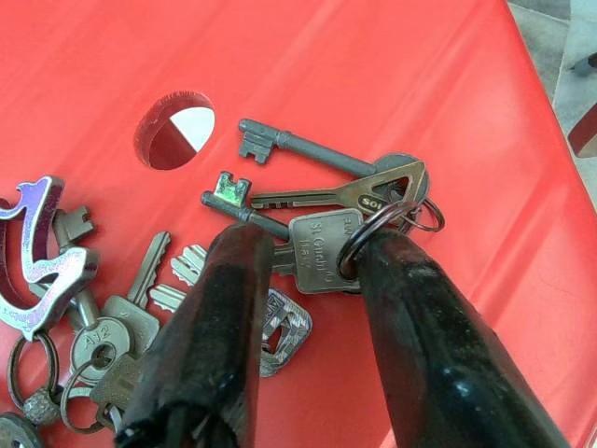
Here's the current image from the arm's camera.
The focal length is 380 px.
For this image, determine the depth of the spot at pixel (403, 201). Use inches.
About 4.3 inches
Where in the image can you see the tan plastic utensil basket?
Can't see any tan plastic utensil basket
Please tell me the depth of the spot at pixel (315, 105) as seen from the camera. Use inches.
About 5.2 inches
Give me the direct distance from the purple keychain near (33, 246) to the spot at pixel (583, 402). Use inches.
About 6.5 inches
